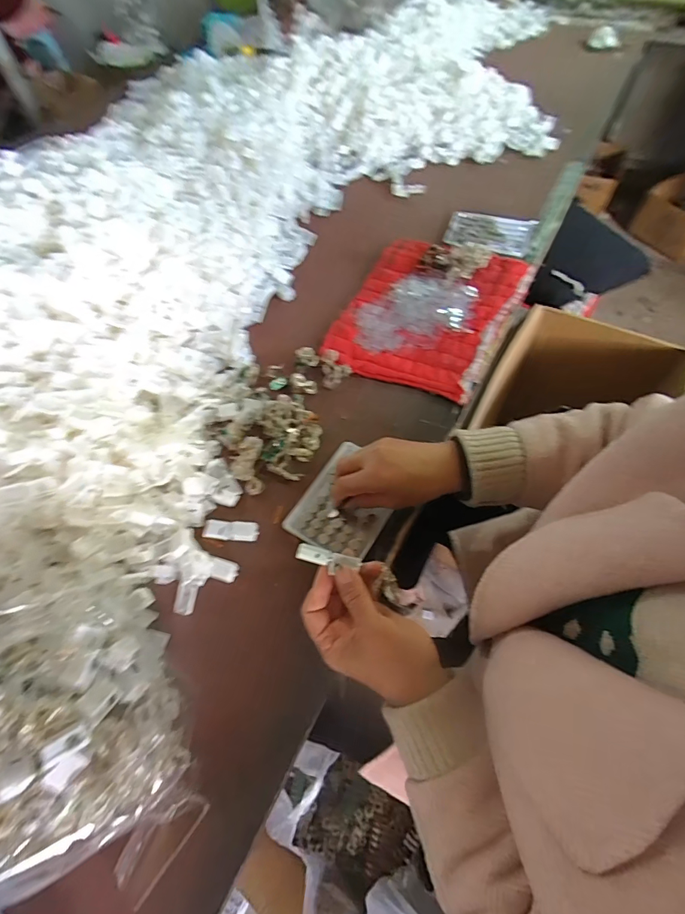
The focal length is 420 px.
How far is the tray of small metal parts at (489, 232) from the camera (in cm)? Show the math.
Edges: (445, 230), (531, 240)
True span ≈ 14.6 cm
Span in the image = √((531 - 445)² + (240 - 230)²) = 87 px
Depth = focal length × true span / span in the image = 420 × 14.6 / 87 = 70.5 cm
